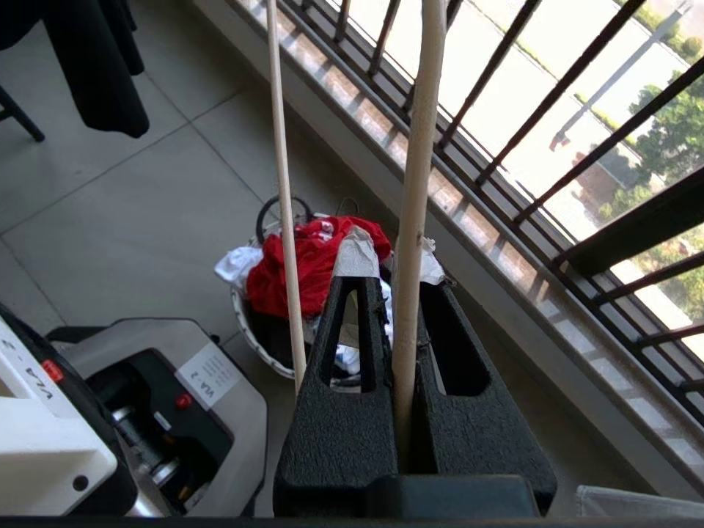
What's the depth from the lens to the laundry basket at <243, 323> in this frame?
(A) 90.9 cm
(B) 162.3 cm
A
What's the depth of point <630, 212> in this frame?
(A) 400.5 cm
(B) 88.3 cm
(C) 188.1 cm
B
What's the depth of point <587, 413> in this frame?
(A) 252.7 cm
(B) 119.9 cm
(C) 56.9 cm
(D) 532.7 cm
B
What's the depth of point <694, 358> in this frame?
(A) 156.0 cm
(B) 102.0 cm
B
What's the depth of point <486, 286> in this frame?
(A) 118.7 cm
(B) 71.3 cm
A
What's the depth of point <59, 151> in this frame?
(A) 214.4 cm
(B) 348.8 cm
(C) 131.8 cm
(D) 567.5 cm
C
